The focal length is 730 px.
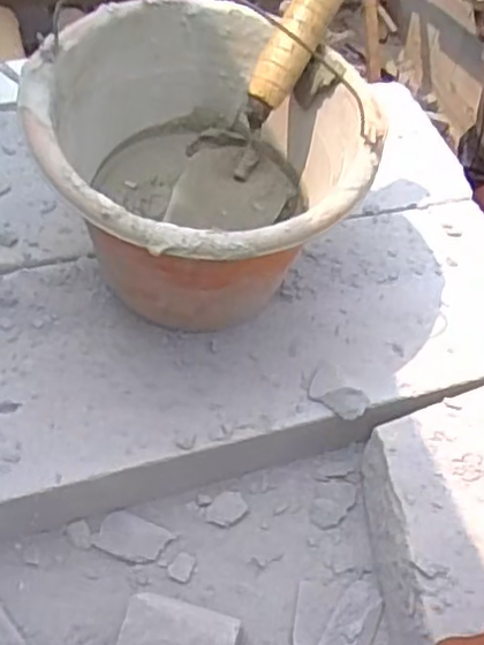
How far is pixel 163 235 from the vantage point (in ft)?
1.437

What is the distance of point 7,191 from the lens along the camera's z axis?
0.667 meters

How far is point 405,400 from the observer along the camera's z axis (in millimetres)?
590

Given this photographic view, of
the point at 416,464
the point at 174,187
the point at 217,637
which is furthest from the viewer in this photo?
the point at 174,187

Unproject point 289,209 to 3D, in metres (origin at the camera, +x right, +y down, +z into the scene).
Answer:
(0.040, -0.094, 0.605)

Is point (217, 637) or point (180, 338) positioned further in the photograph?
point (180, 338)

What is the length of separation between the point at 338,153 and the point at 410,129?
29.0cm

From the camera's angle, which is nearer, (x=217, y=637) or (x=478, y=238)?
(x=217, y=637)

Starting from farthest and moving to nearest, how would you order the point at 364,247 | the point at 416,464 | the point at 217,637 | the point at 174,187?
the point at 364,247, the point at 174,187, the point at 416,464, the point at 217,637

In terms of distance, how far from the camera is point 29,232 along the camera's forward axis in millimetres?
640

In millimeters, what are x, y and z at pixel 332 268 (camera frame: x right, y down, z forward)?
(83, -49, 662)

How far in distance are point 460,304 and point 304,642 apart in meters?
0.321

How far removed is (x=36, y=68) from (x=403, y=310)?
35.7cm

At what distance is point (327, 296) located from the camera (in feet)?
2.122

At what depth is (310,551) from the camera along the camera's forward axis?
1.888 feet

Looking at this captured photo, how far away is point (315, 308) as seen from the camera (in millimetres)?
637

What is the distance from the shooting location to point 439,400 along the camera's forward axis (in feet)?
1.973

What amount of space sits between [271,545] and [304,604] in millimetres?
52

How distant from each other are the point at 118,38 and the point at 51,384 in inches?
10.47

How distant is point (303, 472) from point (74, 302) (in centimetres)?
23.7

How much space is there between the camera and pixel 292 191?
0.605m

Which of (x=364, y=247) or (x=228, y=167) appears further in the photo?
(x=364, y=247)

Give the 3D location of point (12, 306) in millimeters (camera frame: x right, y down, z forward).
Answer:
(-182, -12, 599)
